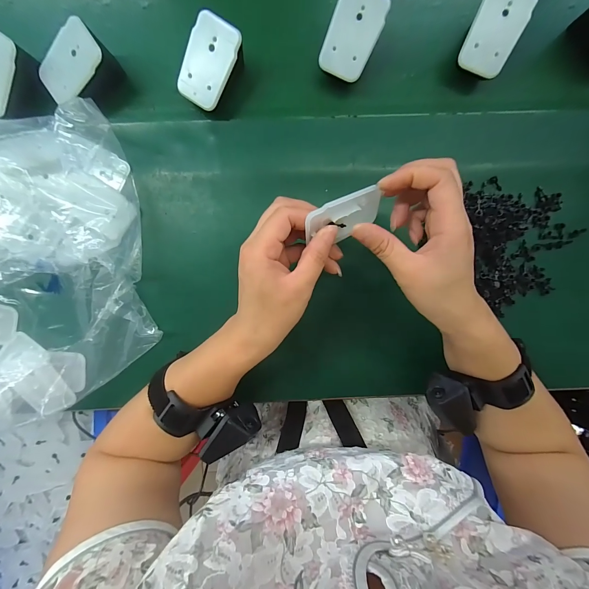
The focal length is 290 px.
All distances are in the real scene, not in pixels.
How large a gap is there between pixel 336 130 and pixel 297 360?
0.247 m

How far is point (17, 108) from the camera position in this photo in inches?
10.75

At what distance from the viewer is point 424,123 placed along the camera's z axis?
0.984 feet

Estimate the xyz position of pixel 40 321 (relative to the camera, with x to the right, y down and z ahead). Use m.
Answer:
(-0.268, 0.029, 0.306)

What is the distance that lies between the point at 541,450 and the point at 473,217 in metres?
0.228

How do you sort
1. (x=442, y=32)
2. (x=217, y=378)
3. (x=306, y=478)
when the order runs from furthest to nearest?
(x=442, y=32) > (x=217, y=378) > (x=306, y=478)

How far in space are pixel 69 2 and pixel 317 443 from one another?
20.38 inches

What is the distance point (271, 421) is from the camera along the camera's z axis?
373 mm

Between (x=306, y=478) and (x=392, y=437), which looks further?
(x=392, y=437)

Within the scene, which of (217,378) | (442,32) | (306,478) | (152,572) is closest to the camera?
(152,572)

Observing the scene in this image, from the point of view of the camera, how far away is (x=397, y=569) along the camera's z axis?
16.5 centimetres

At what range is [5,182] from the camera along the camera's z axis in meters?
0.271

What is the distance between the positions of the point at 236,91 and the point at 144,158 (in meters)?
0.115

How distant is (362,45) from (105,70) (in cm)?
24.9

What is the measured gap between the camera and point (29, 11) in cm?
28.2

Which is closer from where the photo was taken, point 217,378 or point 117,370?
point 217,378

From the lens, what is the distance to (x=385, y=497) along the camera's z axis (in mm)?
226

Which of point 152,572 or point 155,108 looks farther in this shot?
point 155,108

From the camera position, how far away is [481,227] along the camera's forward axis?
0.985 ft

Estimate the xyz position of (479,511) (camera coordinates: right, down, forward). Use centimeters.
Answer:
(13.9, 16.4, 21.8)

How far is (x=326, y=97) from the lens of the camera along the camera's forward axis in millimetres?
301

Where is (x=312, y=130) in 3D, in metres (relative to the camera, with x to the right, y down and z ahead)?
(0.019, -0.170, 0.300)

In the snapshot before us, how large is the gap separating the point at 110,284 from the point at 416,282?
281 mm
